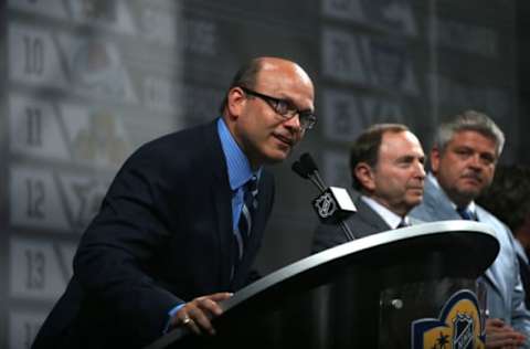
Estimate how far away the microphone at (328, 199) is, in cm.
534.4
